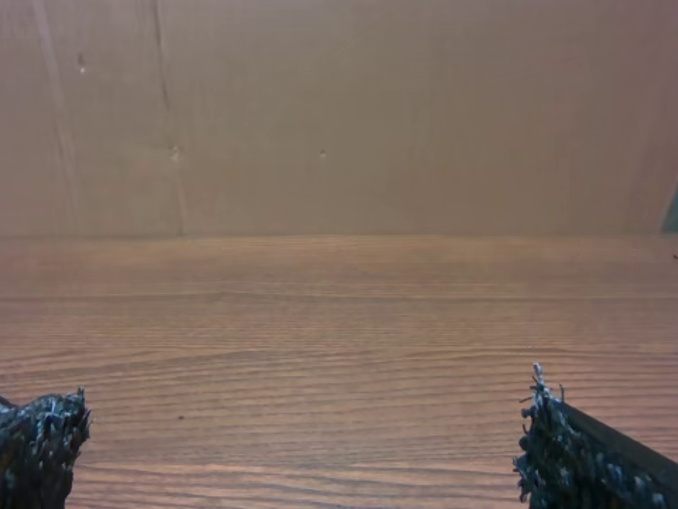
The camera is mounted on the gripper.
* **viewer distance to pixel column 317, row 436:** 0.321m
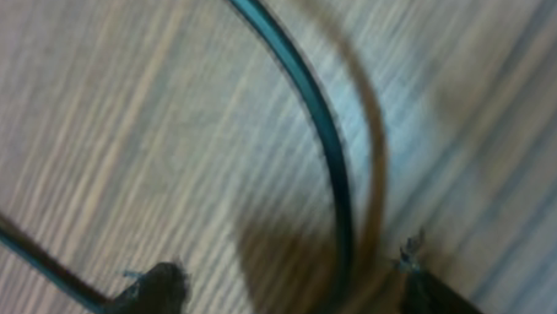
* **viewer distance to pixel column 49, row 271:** 0.161m
